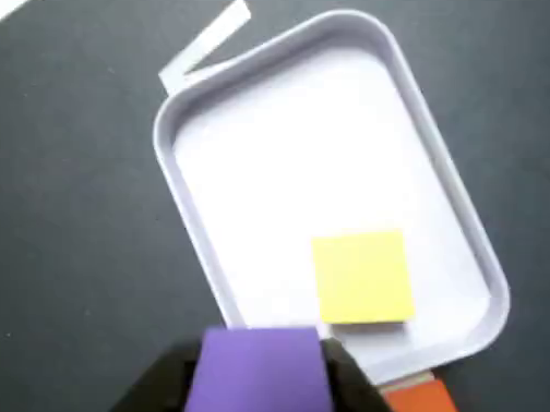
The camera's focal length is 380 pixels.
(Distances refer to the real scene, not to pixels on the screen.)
Question: Measure pixel (42, 142) to pixel (199, 46), straight line.
Answer: 11.8cm

Question: Which of pixel (410, 89) and pixel (199, 46) is at the greater distance from the camera?
Answer: pixel (199, 46)

Question: From the camera, how far is pixel (105, 5)?
Answer: 23.1cm

Question: I'd like to know the distance between pixel (410, 89) and pixel (318, 148).
Answer: 5.6cm

Question: For pixel (213, 323) and pixel (451, 117), which is farther from the camera?
Answer: pixel (213, 323)

Question: Pixel (318, 148) is how far from the camera?
Answer: 21.3cm

Question: How far does pixel (42, 142) lie from the point of view of this shot?
Answer: 23.9cm

